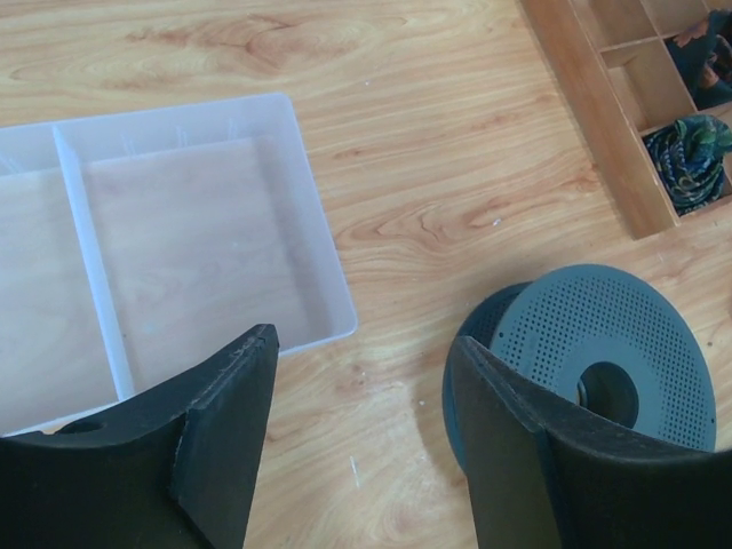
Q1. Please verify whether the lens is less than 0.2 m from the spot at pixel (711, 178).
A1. no

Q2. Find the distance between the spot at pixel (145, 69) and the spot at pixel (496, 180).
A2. ~0.300 m

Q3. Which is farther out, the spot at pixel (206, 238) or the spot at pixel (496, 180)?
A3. Looks like the spot at pixel (496, 180).

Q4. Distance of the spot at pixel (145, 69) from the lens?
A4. Approximately 0.372 m.

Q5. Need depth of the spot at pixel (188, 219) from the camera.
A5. Roughly 0.356 m.

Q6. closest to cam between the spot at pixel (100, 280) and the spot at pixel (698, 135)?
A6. The spot at pixel (100, 280) is in front.

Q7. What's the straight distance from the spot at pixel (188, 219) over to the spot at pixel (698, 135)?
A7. 0.442 m

